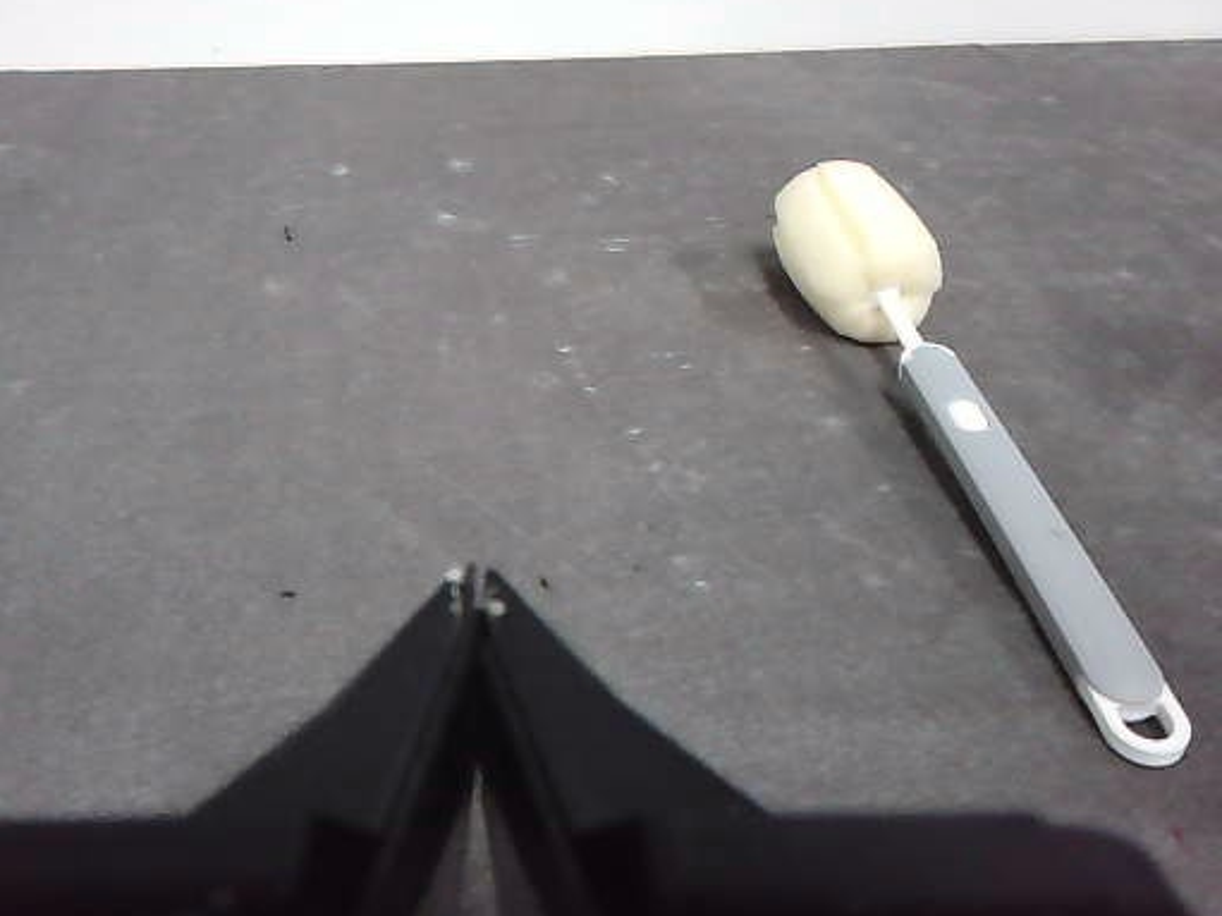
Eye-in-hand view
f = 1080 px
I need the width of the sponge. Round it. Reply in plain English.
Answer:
Close to 5 cm.
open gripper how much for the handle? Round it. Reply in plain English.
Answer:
My estimate is 2 cm.
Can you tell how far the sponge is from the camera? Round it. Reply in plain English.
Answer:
Somewhere near 41 cm.
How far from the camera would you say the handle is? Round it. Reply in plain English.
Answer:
Maybe 27 cm.
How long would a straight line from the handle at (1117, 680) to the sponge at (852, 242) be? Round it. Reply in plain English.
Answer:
19 cm or so.
